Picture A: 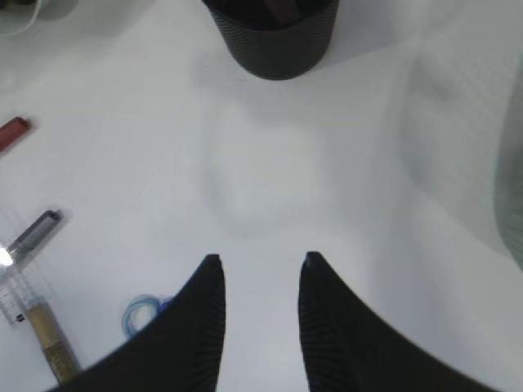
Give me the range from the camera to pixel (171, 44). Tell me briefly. The depth is 29.6 cm.
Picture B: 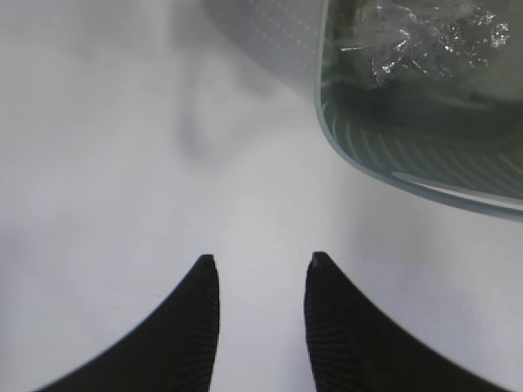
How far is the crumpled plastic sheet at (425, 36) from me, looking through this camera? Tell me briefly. It's roughly 20.5 cm from the lens.
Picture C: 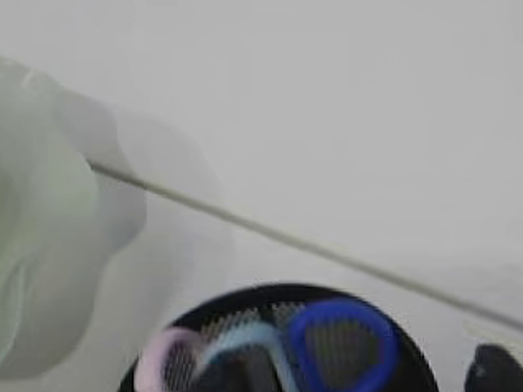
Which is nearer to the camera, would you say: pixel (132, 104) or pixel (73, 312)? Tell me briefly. That would be pixel (73, 312).
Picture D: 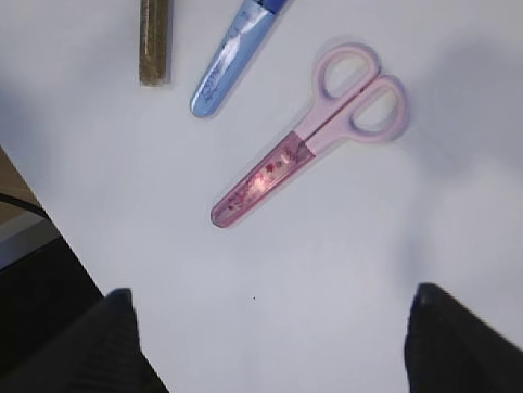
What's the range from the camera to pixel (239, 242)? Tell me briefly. It's roughly 29.8 cm from the lens.
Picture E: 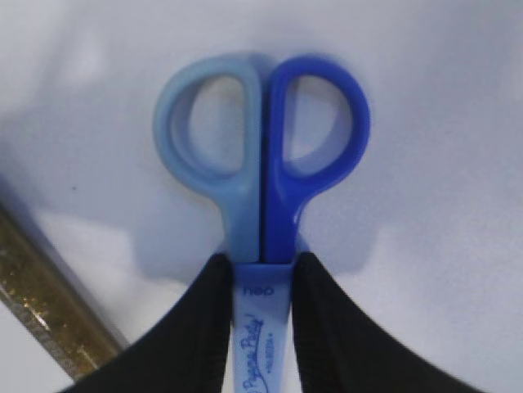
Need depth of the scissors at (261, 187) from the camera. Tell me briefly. It's roughly 10.4 cm from the lens.
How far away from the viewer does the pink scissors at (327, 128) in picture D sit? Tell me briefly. Looks like 27.3 cm.
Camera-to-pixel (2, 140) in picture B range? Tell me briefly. Estimated at 25.9 cm.
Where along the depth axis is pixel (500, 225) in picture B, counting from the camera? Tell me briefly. 24.9 cm from the camera.
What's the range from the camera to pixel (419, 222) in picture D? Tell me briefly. 26.3 cm from the camera.
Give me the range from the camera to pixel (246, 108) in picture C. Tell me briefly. 41.9 cm, roughly.
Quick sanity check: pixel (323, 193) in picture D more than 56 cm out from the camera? no
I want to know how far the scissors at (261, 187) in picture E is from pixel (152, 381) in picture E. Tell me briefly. Just about 5.4 cm.
